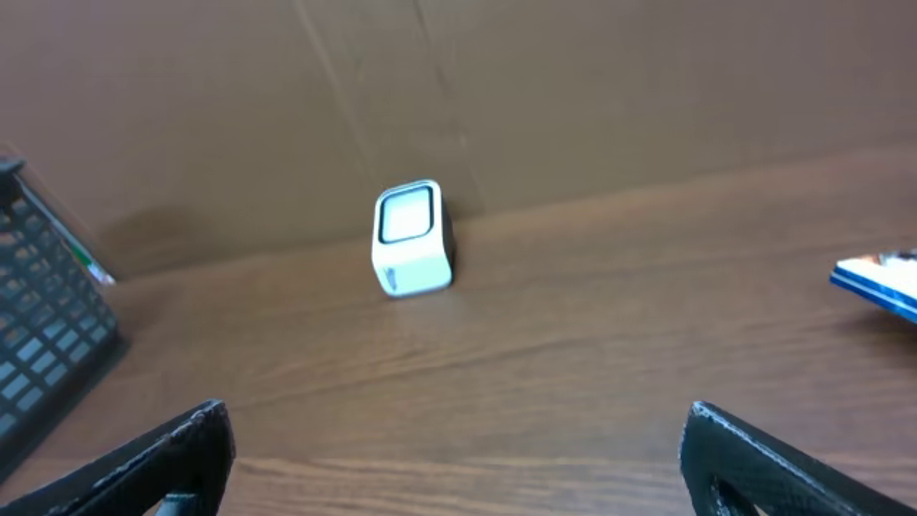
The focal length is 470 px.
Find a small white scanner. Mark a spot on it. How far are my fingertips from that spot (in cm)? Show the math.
Where the fingertips would meet: pixel (453, 427), depth: about 9.5 cm
Small white scanner: pixel (411, 228), depth: about 55.9 cm
Ahead = object depth - fingertip depth = 55.9 - 9.5 = 46.4 cm
Right of the fingertips: about -5.1 cm
Down from the fingertips: about -6.8 cm
Total distance = sqrt(ahead^2 + right^2 + down^2) = sqrt(46.4^2 + (-5.1)^2 + (-6.8)^2) = 47.2 cm
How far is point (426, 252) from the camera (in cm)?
53.6
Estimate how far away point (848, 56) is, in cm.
48.5
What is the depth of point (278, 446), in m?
0.435
